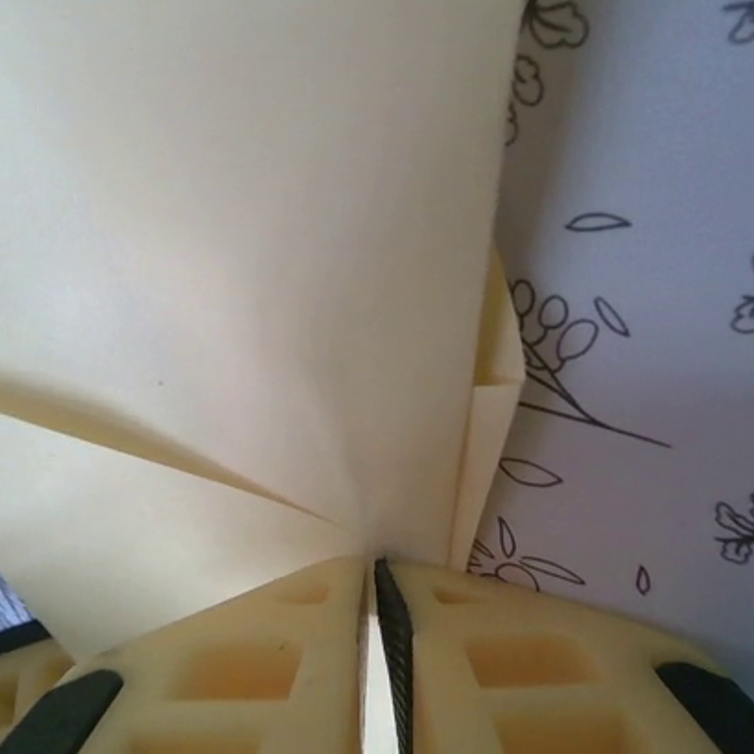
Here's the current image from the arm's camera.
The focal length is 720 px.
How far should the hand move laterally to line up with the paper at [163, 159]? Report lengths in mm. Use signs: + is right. -26
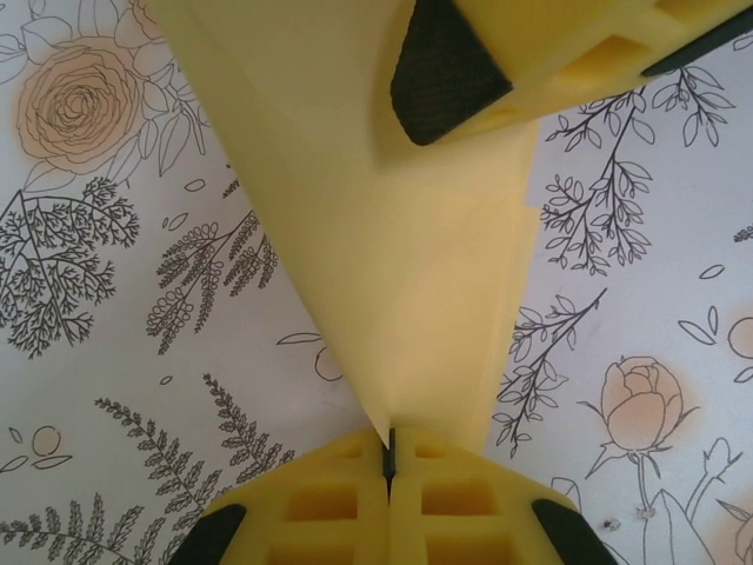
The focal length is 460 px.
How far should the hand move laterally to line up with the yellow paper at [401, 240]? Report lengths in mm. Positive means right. 3
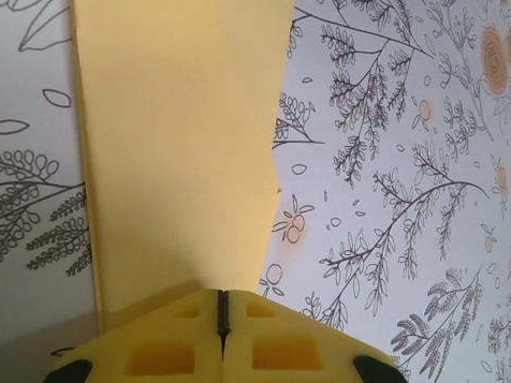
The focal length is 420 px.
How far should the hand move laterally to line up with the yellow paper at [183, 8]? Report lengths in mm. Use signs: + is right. -9
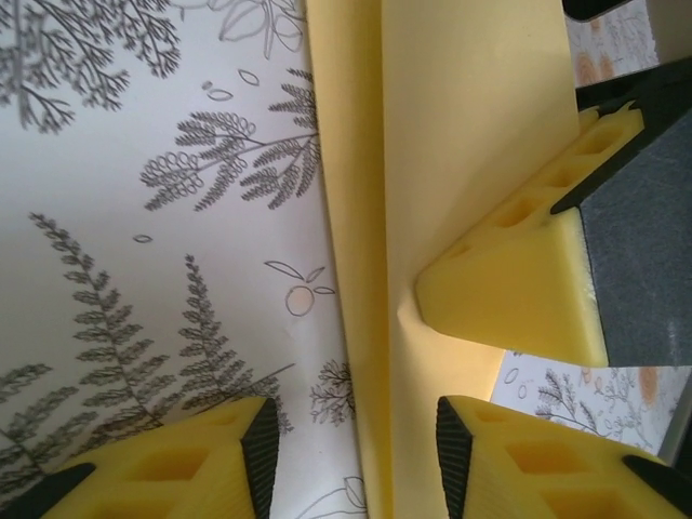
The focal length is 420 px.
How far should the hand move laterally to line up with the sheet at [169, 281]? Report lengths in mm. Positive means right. -40
